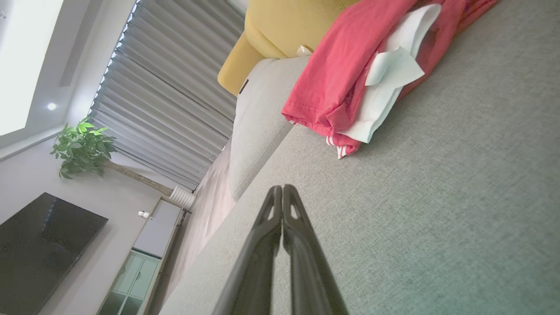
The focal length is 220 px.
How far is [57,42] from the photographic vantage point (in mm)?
2349

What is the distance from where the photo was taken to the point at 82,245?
2.13 m

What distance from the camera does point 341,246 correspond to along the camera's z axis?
0.18m

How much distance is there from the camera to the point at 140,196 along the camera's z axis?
10.653 feet

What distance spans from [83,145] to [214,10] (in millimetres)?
2568

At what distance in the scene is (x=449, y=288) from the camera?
113 millimetres

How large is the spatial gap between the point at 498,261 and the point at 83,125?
158.13 inches

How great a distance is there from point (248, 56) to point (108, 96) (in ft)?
8.10

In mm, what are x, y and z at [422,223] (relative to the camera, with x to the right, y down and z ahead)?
(92, 32, 138)

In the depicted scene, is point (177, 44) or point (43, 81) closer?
point (43, 81)

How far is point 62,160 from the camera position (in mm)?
2834

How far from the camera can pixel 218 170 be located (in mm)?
3126

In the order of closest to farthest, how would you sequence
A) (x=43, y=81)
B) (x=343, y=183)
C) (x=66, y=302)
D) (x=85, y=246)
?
(x=343, y=183) < (x=66, y=302) < (x=85, y=246) < (x=43, y=81)

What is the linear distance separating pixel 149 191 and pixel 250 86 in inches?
111.07

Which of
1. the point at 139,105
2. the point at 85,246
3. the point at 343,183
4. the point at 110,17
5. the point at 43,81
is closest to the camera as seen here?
the point at 343,183

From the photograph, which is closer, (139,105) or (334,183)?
(334,183)

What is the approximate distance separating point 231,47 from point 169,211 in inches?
101.42

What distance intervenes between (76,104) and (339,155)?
4.59m

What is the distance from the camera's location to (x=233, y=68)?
2.62 meters

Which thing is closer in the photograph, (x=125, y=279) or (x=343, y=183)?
(x=343, y=183)

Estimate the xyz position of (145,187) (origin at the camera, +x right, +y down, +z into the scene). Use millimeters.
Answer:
(-2179, 207, 3479)

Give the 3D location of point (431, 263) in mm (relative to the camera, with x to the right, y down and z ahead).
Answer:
(89, 52, 124)

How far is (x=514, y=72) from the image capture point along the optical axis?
0.13m
